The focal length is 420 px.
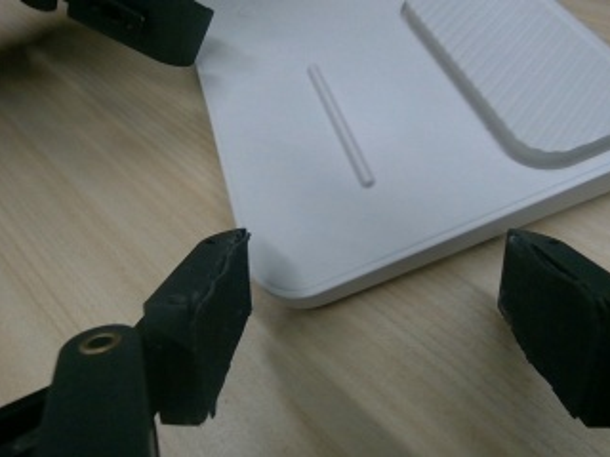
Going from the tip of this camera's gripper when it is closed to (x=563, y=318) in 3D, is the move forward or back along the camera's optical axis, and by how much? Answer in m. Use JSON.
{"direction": "back", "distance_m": 0.044}

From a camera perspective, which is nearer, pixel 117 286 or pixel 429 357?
pixel 429 357

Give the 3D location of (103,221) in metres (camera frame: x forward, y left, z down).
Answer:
(0.149, 0.069, -0.002)

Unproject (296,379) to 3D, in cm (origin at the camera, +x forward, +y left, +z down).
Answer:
(10.9, 0.2, 4.0)

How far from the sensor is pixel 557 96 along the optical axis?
0.371 ft

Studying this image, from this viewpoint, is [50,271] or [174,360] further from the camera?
[50,271]

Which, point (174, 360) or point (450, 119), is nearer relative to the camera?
point (174, 360)

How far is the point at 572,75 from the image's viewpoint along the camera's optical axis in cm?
11.5

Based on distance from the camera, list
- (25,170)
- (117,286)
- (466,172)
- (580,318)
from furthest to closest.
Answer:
(25,170)
(117,286)
(466,172)
(580,318)

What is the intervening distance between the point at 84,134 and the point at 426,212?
0.478ft

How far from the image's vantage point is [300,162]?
0.376ft

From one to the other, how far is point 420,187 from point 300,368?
2.22 inches

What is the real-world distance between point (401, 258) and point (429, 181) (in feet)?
0.065

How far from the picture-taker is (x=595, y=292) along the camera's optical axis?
0.199 feet

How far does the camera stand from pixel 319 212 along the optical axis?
10.2 cm

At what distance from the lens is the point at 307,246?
9.9 cm

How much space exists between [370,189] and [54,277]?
0.109 meters

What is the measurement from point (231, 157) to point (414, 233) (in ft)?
0.199

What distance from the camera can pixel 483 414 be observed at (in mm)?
95

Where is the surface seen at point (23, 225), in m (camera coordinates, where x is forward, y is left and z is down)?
(0.157, 0.100, -0.001)

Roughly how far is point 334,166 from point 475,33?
0.069 m

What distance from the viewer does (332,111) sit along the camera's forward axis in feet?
0.408

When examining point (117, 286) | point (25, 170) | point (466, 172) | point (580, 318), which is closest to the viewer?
point (580, 318)

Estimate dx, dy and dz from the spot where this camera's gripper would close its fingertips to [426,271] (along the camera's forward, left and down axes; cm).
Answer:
(0.3, -1.6, 0.6)

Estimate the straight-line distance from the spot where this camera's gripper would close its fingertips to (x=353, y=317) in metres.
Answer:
0.019

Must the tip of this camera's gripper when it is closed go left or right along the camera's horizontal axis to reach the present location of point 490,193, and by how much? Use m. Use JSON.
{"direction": "right", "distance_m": 0.031}

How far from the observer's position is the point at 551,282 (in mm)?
70
